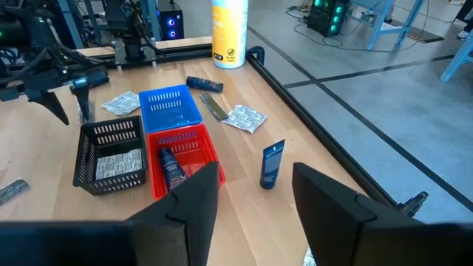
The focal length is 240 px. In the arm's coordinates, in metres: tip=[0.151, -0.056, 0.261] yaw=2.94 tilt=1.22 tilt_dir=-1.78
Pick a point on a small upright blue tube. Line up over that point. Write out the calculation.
Small upright blue tube: pixel (273, 164)
Going straight down, the gripper lands: below the image
Offset right in the image ≈ 0.056 m
Offset up in the image ≈ 0.200 m
Image right, in the arm's axes = (cos(yaw), sin(yaw)) = (cos(2.94), sin(2.94)) = (-0.980, 0.200)
Image up, in the arm's axes = (-sin(yaw), cos(yaw)) = (-0.200, -0.980)
Move = offset right * image right + offset up * image up = 0.056 * (-0.980, 0.200) + 0.200 * (-0.200, -0.980) = (-0.095, -0.185) m
New position = tip + move = (0.151, -0.056) + (-0.095, -0.185) = (0.056, -0.241) m
Distance to move = sqrt((-0.095)^2 + (-0.185)^2) = 0.208 m
Lined up already (within 0.02 m)? 0.208 >= 0.02, so no
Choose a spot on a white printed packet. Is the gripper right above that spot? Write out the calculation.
White printed packet: pixel (119, 164)
Going straight down, the gripper lands: below the image
Offset right in the image ≈ -0.230 m
Offset up in the image ≈ 0.238 m
Image right, in the arm's axes = (cos(yaw), sin(yaw)) = (cos(2.94), sin(2.94)) = (-0.980, 0.200)
Image up, in the arm's axes = (-sin(yaw), cos(yaw)) = (-0.200, -0.980)
Move = offset right * image right + offset up * image up = -0.230 * (-0.980, 0.200) + 0.238 * (-0.200, -0.980) = (0.178, -0.279) m
New position = tip + move = (0.151, -0.056) + (0.178, -0.279) = (0.329, -0.335) m
Distance to move = sqrt(0.178^2 + (-0.279)^2) = 0.331 m
Lined up (within 0.02 m)? 0.331 >= 0.02, so no
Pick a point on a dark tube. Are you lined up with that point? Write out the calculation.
Dark tube: pixel (171, 168)
Going straight down, the gripper lands: below the image
Offset right in the image ≈ -0.122 m
Offset up in the image ≈ 0.216 m
Image right, in the arm's axes = (cos(yaw), sin(yaw)) = (cos(2.94), sin(2.94)) = (-0.980, 0.200)
Image up, in the arm's axes = (-sin(yaw), cos(yaw)) = (-0.200, -0.980)
Move = offset right * image right + offset up * image up = -0.122 * (-0.980, 0.200) + 0.216 * (-0.200, -0.980) = (0.076, -0.236) m
New position = tip + move = (0.151, -0.056) + (0.076, -0.236) = (0.227, -0.292) m
Distance to move = sqrt(0.076^2 + (-0.236)^2) = 0.248 m
Lined up (within 0.02 m)? 0.248 >= 0.02, so no
